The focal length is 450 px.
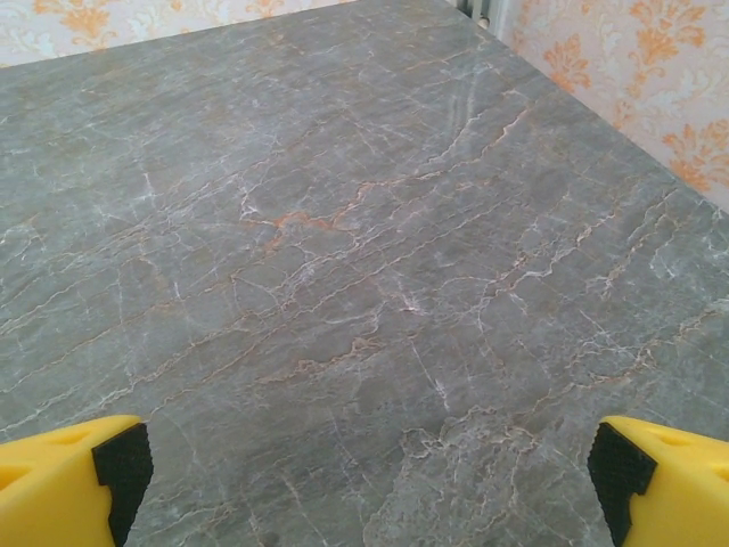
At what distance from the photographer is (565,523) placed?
0.138 metres

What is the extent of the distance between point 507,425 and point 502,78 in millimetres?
249

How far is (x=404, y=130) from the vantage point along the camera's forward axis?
0.903 ft

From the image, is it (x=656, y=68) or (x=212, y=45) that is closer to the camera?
(x=656, y=68)

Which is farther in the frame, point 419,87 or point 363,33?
point 363,33

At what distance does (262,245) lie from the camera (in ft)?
0.716

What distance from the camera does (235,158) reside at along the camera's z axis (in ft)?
0.865

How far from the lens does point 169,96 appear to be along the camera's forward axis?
314mm

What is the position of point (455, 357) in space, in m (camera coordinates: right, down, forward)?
(0.034, 0.035, 0.176)

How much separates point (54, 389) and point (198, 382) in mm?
58

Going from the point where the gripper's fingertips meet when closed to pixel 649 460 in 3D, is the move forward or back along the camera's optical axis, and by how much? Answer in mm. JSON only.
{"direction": "back", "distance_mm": 19}

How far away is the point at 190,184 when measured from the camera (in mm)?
250

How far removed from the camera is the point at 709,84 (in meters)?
0.269

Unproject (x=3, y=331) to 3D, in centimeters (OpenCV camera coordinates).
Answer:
(-15.9, 2.7, 19.2)

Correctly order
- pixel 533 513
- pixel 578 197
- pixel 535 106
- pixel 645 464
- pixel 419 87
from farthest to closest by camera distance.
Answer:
pixel 419 87, pixel 535 106, pixel 578 197, pixel 533 513, pixel 645 464

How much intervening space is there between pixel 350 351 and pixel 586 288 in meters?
0.107

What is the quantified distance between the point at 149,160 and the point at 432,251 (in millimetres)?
180

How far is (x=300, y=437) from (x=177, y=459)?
0.043 metres

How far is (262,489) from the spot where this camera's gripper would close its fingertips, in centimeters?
7.5

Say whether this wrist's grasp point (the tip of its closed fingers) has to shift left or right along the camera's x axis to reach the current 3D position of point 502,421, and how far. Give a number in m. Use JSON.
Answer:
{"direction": "right", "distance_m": 0.048}

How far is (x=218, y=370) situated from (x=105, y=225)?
0.115m

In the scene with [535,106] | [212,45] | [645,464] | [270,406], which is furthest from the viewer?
[212,45]

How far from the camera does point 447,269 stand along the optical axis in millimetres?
204

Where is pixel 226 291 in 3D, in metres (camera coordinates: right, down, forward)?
(-0.065, 0.010, 0.201)

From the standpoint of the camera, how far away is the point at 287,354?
17.9cm

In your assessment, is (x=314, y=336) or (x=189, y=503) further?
(x=314, y=336)

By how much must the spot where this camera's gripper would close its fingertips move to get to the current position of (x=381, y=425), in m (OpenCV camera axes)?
(0.004, 0.021, 0.066)
